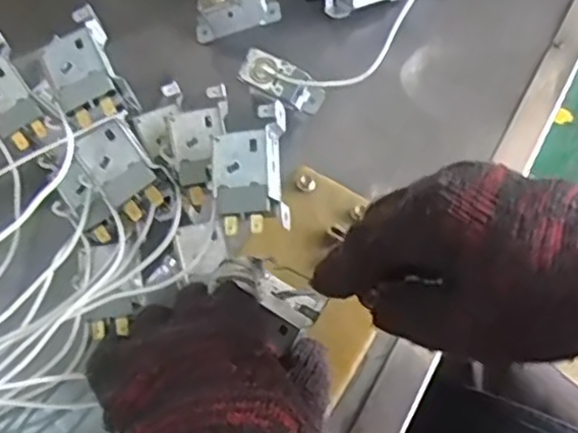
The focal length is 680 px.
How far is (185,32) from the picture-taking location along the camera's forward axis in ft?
1.81

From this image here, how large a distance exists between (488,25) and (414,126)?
0.485ft

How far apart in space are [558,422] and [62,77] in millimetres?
392

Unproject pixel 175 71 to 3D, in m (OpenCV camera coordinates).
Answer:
(-0.088, -0.112, 0.523)

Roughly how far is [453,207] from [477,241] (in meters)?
0.02

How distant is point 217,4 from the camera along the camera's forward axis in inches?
19.42

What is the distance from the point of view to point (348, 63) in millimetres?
564

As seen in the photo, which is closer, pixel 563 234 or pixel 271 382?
pixel 563 234

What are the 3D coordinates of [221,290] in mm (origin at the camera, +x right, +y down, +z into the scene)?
(-33, 36, 333)

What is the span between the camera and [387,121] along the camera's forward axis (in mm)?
503

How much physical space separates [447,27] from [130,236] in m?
0.34

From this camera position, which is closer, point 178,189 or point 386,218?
point 386,218

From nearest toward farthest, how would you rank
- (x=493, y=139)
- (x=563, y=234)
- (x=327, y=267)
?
(x=563, y=234) < (x=327, y=267) < (x=493, y=139)

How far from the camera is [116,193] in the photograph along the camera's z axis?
369 millimetres

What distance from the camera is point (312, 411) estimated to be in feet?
1.04

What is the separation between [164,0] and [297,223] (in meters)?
0.26

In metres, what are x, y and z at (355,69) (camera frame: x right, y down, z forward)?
(0.055, -0.122, 0.567)

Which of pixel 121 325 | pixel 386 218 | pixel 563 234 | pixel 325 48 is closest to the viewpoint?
pixel 563 234

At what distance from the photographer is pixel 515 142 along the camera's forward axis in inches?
19.62

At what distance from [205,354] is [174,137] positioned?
0.13m

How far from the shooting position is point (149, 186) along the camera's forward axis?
1.206 feet

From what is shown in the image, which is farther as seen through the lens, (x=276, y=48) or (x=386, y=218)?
(x=276, y=48)

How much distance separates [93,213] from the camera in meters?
0.39
